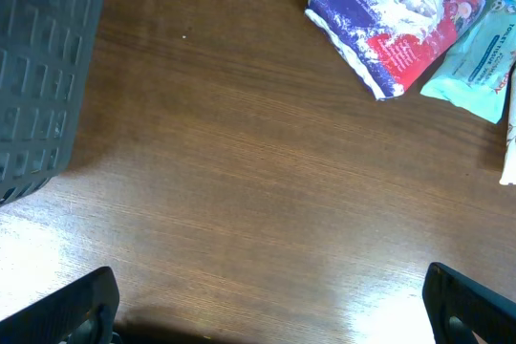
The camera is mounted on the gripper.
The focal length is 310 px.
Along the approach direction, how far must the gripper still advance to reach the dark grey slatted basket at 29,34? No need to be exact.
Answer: approx. 0.18 m
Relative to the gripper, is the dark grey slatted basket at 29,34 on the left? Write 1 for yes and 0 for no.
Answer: 1
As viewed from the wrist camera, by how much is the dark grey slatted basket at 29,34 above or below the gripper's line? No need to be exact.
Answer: up by 0.06 m
